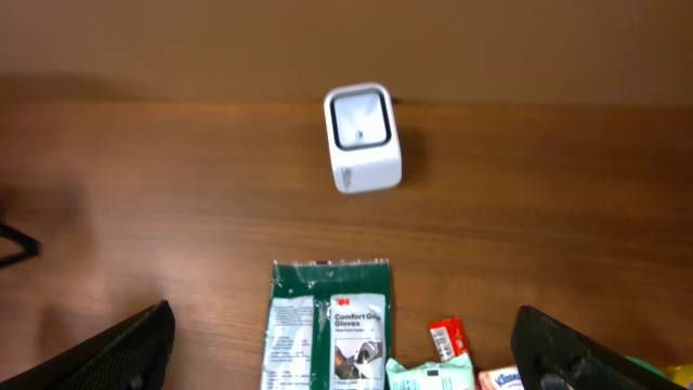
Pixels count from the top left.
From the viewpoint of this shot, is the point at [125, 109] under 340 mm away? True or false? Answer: False.
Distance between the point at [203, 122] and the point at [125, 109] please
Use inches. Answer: 6.9 in.
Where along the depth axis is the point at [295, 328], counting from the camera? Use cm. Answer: 38.9 cm.
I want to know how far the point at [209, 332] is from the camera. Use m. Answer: 0.399 m.
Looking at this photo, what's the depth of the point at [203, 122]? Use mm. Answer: 602 mm.
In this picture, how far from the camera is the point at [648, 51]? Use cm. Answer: 43.9 cm.
